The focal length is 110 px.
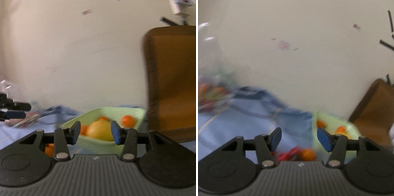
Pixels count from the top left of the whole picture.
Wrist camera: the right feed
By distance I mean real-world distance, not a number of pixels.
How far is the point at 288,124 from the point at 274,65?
193 millimetres

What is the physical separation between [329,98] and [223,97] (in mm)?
360

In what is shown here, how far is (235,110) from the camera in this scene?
0.973 ft

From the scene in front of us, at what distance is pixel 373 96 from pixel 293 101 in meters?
0.32

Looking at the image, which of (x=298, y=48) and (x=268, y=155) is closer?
(x=268, y=155)

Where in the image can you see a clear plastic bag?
(198, 84)

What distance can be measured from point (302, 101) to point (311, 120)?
0.254ft

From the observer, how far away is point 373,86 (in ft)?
1.18

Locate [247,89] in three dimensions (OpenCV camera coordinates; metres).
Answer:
(-0.170, -0.031, 0.368)

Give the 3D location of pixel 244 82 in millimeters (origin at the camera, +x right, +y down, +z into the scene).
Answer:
(-185, -55, 368)

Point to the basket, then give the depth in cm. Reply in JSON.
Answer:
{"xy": [354, 129], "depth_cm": 36.1}

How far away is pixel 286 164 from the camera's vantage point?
0.06 meters

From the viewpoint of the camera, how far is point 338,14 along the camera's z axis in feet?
0.90

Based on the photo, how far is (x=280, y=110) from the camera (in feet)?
1.24

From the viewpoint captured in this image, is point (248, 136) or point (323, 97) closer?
point (248, 136)

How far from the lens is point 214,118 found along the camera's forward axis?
0.23 metres

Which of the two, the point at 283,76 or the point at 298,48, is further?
the point at 283,76

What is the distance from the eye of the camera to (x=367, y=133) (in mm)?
438

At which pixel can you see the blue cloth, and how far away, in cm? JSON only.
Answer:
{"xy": [223, 128], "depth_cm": 22.0}

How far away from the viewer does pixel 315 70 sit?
0.36 metres
